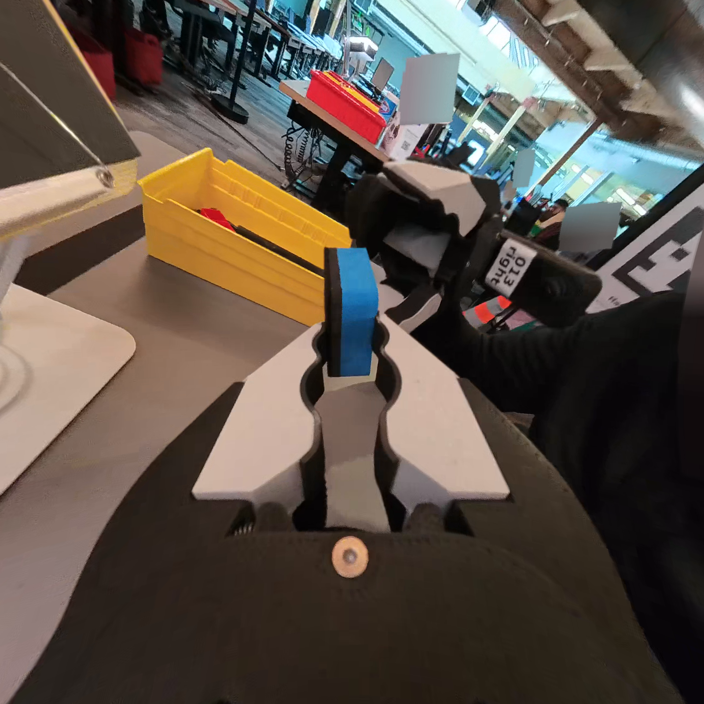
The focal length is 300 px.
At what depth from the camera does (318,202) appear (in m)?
1.757

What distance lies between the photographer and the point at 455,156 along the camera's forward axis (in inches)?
88.03

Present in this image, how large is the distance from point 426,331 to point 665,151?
703.3 centimetres

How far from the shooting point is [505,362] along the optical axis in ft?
1.411

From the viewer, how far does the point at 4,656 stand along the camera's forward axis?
171mm

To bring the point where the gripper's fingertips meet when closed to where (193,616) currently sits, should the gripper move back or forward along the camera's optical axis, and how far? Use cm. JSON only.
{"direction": "back", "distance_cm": 10.9}

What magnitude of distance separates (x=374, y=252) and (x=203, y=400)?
242 millimetres

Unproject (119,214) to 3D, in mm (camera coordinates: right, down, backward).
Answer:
(-344, -203, -437)

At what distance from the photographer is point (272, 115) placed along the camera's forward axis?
3932mm

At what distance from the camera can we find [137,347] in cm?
32.5

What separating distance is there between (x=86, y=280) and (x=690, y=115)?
5.599m

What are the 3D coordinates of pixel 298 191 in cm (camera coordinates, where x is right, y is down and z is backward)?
(-48.9, -146.3, -268.7)

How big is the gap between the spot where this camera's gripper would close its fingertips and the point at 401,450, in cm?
9.0

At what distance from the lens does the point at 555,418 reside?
37.2 cm

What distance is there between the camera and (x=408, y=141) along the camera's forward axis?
1549mm

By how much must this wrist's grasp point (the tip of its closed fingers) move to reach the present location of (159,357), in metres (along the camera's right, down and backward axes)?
(-0.216, 0.022, -0.179)

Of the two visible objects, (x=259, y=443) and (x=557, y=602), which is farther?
(x=259, y=443)

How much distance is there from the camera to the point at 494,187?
193 mm

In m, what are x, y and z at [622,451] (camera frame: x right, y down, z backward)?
(0.284, 0.104, -0.311)

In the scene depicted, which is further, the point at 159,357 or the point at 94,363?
the point at 159,357

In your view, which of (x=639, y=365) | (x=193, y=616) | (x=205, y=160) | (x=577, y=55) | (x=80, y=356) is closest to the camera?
(x=193, y=616)

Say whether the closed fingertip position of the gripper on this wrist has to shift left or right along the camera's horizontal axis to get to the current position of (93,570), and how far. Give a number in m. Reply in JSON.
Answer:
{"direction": "left", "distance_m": 0.045}

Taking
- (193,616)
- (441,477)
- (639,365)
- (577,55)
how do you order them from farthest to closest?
1. (577,55)
2. (639,365)
3. (441,477)
4. (193,616)

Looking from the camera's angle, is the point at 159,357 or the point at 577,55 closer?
the point at 159,357

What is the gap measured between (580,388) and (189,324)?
19.49 inches

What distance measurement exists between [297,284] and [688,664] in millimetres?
512

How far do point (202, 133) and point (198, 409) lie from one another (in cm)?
304.6
